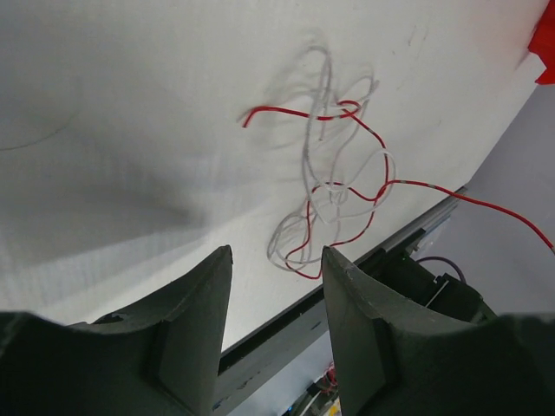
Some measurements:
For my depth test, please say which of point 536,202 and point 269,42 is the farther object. Point 536,202
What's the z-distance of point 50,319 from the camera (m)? 0.116 meters
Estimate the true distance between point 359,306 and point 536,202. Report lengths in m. 0.707 meters
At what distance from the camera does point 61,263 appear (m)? 0.105 meters
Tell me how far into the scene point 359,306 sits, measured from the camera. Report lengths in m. 0.082 meters
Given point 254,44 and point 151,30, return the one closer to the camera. Point 151,30
